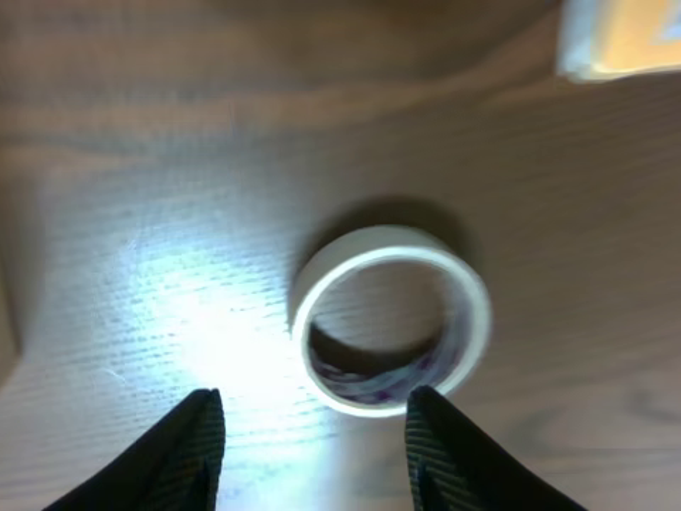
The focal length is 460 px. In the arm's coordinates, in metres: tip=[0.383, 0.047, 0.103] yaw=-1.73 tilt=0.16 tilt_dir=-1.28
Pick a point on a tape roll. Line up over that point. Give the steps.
Tape roll: pixel (366, 396)
Spot straight below the gripper: (277, 239)
Gap right in the image ≈ 0.041 m
Gap up in the image ≈ -0.079 m
Image right, in the arm's axes = (cos(yaw), sin(yaw)) = (cos(-1.73), sin(-1.73)) = (-0.159, -0.987)
Image up, in the arm's axes = (-sin(yaw), cos(yaw)) = (0.987, -0.159)
Move = gap right * image right + gap up * image up = 0.041 * (-0.159, -0.987) + (-0.079) * (0.987, -0.159) = (-0.084, -0.028) m
New position = tip + move = (0.383, 0.047) + (-0.084, -0.028) = (0.299, 0.019) m
Distance to move = sqrt((-0.084)^2 + (-0.028)^2) = 0.089 m
Lined up already (within 0.02 m)? 0.089 >= 0.02, so no
